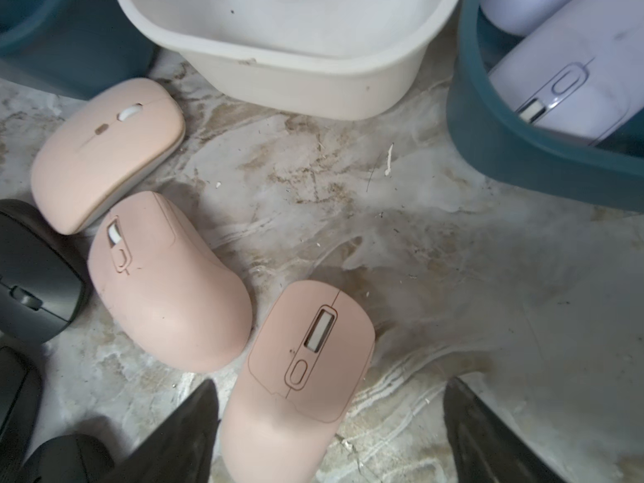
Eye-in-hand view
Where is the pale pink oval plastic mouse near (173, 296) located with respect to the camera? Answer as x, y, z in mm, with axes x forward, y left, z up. (143, 81, -29)
